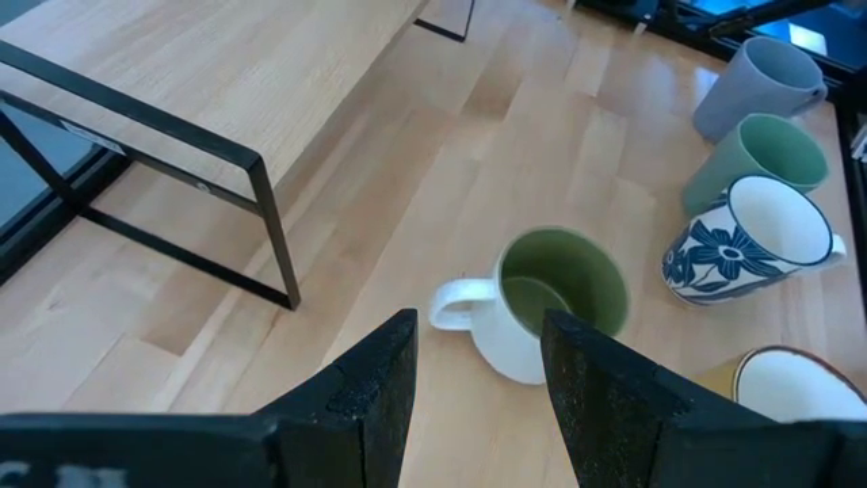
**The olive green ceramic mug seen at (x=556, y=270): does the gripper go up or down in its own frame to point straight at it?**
Down.

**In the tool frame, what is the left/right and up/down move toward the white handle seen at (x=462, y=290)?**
0.6 centimetres to the right, then 7.5 centimetres down.

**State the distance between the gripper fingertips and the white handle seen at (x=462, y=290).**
Approx. 19.4 centimetres.

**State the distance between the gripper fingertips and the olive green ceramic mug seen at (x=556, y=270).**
Approx. 26.7 centimetres.

